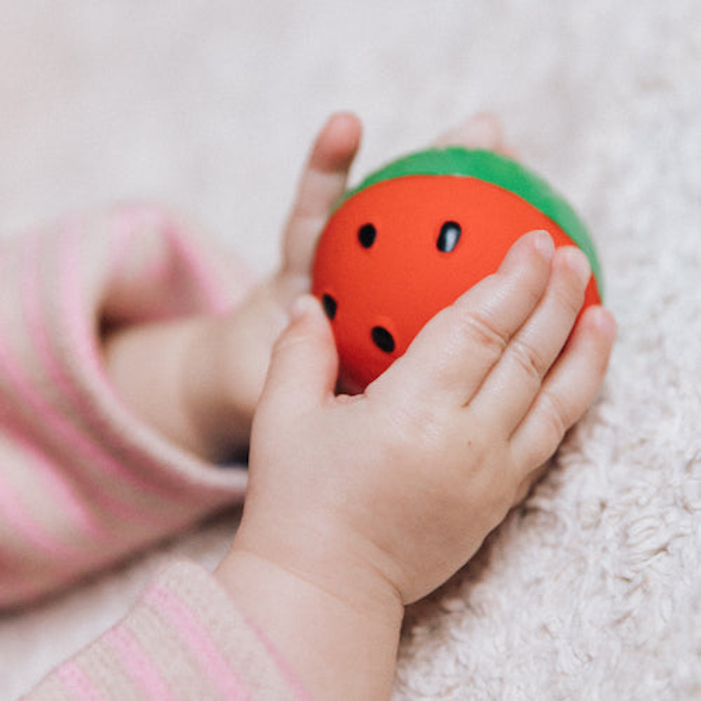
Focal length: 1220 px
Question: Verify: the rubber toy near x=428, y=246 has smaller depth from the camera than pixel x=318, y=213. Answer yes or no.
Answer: Yes

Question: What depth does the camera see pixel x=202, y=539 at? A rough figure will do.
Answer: 33cm or so.

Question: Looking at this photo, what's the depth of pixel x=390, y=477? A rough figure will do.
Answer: That's 25cm.

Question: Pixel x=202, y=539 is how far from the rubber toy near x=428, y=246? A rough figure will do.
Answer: Close to 12cm.

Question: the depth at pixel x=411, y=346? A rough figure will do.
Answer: Estimated at 25cm.

